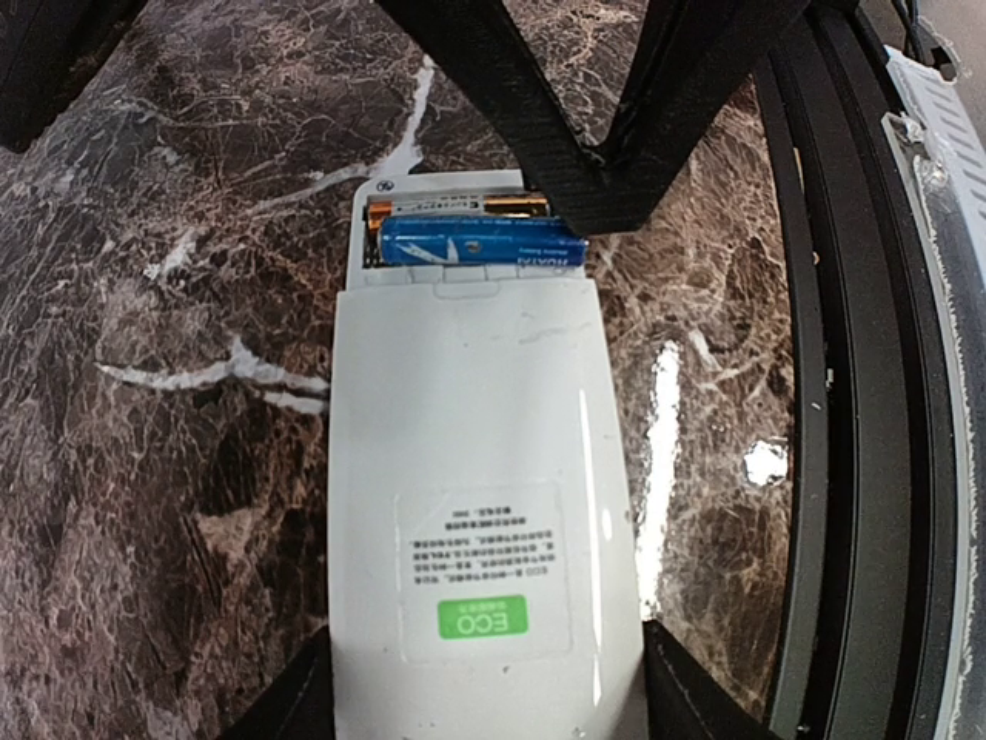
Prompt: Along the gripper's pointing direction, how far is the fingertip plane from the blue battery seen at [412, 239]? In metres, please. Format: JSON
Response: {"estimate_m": 0.050}

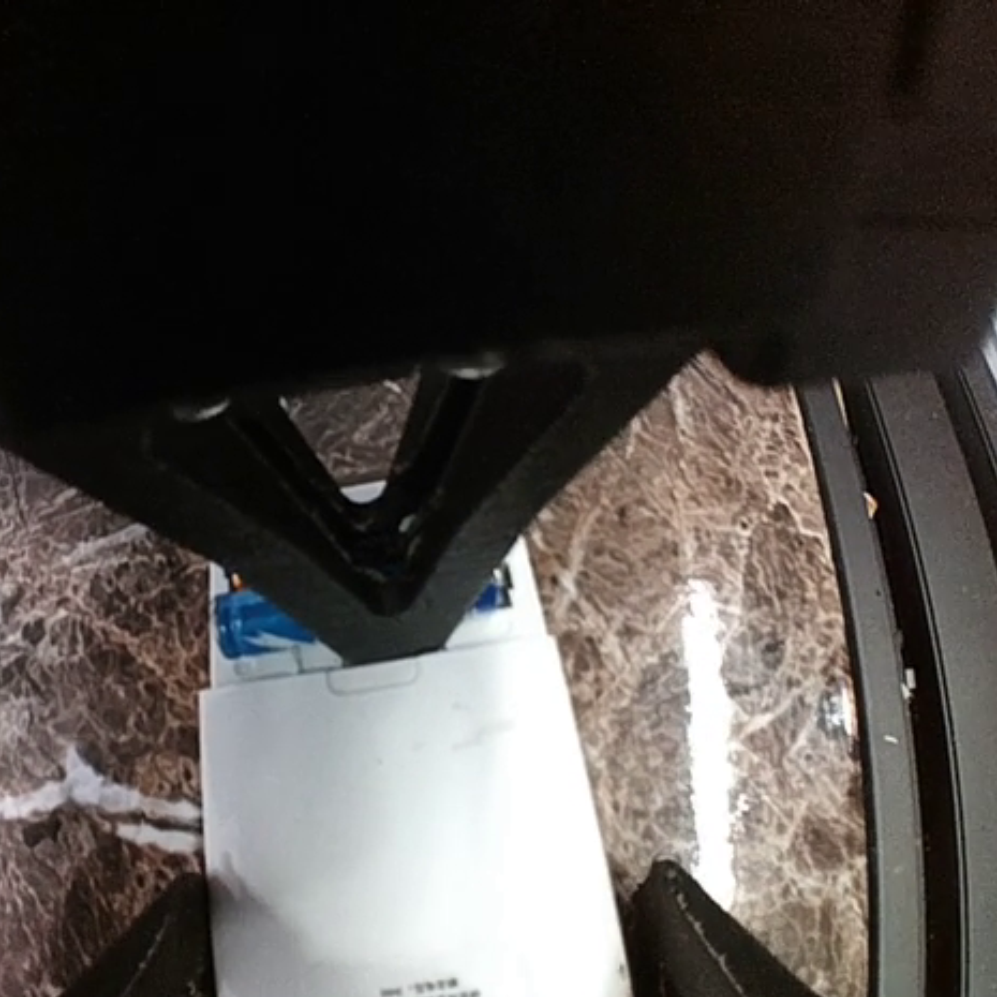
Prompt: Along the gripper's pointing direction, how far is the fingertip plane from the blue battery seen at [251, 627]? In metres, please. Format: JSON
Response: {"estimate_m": 0.029}

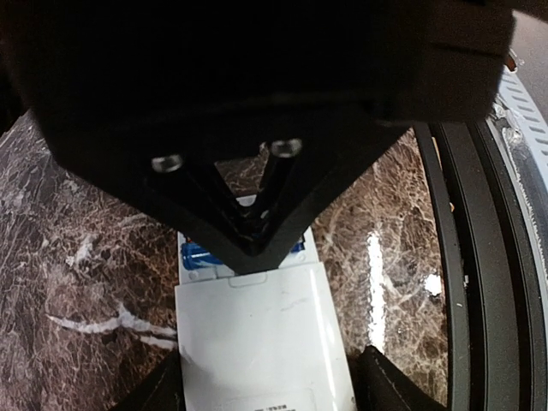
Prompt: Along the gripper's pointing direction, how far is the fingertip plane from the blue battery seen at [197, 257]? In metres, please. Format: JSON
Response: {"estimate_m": 0.023}

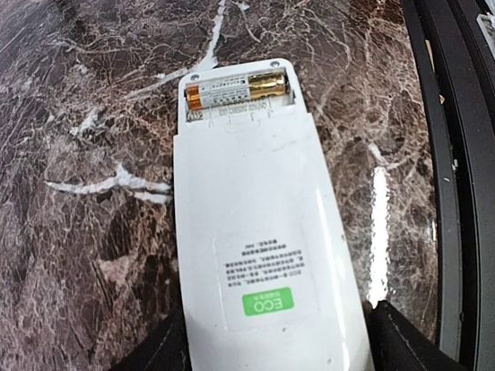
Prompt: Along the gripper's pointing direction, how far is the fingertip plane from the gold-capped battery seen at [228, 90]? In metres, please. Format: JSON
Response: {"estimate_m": 0.065}

